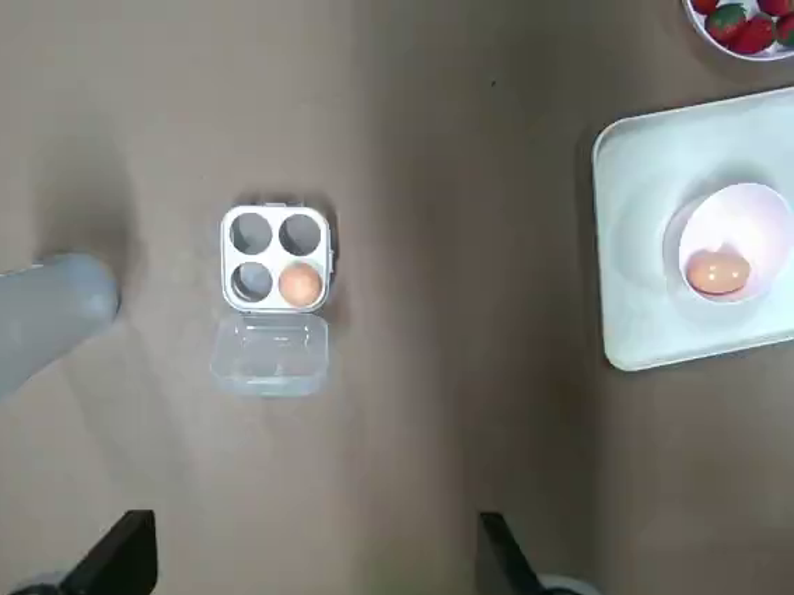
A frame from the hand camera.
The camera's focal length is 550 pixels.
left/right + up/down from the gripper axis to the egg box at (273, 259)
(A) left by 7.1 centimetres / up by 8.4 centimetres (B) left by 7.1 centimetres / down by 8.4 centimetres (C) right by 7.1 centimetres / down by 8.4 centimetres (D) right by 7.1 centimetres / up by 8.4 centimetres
A
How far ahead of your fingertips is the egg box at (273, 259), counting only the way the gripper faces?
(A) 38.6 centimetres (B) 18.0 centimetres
A
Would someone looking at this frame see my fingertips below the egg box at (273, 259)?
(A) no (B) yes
B
